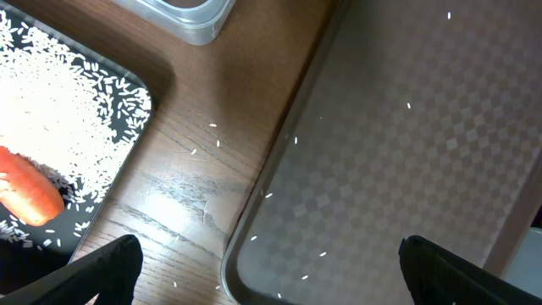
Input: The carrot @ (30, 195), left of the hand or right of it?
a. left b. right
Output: a
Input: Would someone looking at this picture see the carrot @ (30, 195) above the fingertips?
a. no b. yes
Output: b
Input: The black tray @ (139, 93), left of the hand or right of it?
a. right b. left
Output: b
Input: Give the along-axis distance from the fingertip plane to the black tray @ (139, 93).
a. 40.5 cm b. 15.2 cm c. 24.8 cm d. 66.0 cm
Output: b
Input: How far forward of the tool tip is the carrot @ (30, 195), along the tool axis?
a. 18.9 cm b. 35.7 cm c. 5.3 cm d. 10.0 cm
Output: d
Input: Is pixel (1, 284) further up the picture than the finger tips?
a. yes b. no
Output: b
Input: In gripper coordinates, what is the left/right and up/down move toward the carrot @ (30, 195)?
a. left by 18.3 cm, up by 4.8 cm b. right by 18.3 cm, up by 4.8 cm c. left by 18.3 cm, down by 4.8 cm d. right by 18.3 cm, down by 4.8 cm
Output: c
